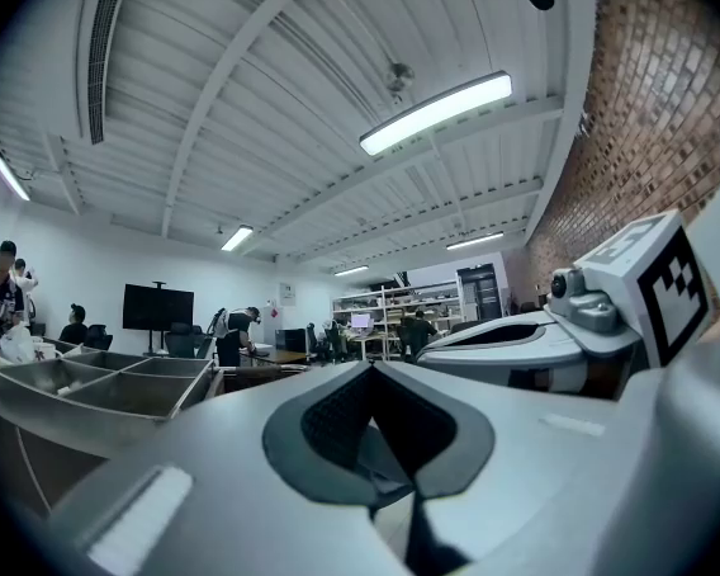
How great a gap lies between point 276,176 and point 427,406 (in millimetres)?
2818

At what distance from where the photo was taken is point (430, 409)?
6.7cm

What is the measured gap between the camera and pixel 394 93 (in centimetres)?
120.1

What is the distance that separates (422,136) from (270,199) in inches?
89.62

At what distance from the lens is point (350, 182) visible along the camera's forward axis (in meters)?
2.28

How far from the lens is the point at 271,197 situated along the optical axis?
254.0cm

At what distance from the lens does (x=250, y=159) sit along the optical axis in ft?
6.02

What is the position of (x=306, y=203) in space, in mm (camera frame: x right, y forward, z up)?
(-846, 2736, 1289)

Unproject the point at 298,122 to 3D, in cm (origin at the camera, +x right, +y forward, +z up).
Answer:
(-64.9, 148.0, 164.3)

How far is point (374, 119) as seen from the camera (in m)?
1.50

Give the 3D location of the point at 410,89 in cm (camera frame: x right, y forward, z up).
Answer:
(42.5, 114.0, 174.6)

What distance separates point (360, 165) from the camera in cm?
212.6

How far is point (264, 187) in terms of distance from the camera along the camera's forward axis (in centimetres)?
231.0

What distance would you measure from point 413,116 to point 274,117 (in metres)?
1.35

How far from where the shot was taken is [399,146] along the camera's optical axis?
5.950ft
